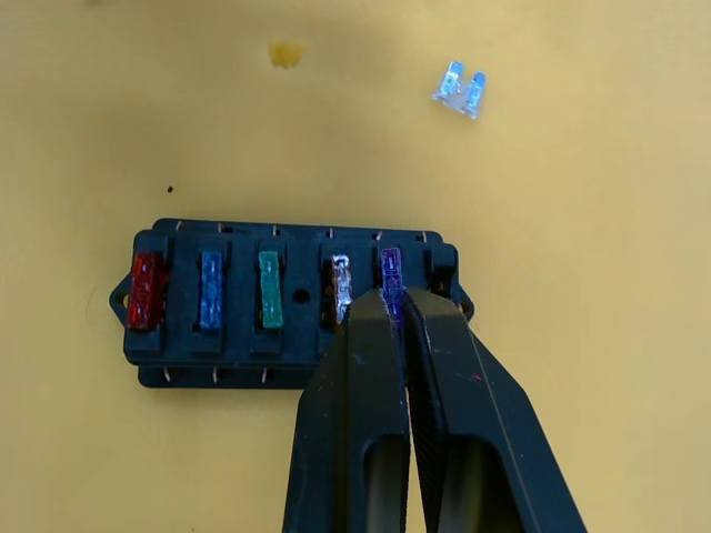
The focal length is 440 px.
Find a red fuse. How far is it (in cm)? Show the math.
Location: (149, 277)
Edges: (143, 330), (151, 252)
Span in pixels = √((151 - 143)² + (330 - 252)²) = 78 px
Real span ≈ 1.9 cm
Distance from the camera = focal length × real span / span in pixels = 440 × 1.9 / 78 = 10.7 cm
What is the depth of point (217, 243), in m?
0.112
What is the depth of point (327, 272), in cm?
12.0
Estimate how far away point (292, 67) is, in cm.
15.7
